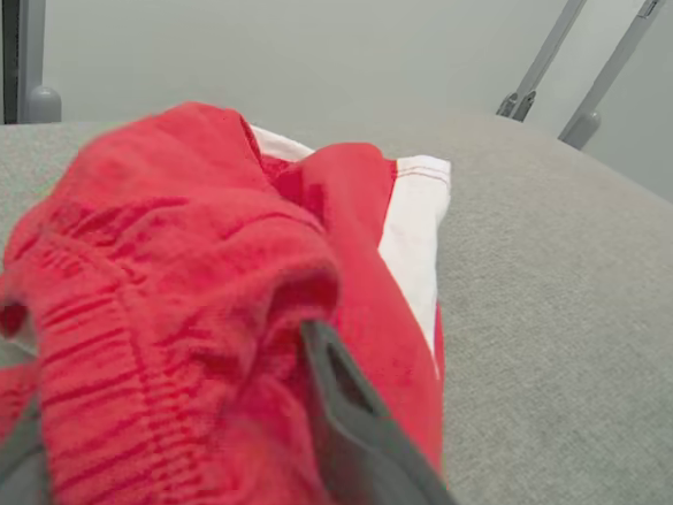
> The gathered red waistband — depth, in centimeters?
approximately 8.0 centimetres
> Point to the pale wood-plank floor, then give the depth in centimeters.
I can't see the pale wood-plank floor here.
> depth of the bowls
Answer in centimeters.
The camera can't see the bowls from here.
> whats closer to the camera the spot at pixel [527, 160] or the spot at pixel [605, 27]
the spot at pixel [527, 160]
